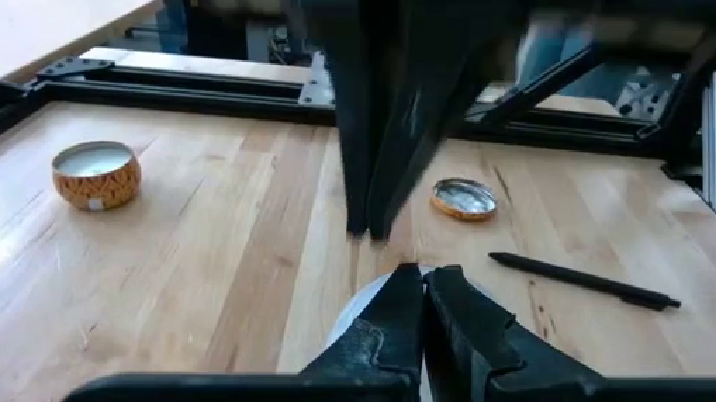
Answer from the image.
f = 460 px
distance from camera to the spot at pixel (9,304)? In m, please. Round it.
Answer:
0.30 m
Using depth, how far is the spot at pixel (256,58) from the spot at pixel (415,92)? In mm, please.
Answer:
2113 mm
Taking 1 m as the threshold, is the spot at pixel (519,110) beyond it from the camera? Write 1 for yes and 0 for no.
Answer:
0
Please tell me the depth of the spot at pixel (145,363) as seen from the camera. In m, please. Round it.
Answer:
0.27 m
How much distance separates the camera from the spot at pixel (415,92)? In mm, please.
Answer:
137 mm
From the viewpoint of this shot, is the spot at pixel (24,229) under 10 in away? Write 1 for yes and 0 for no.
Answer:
0
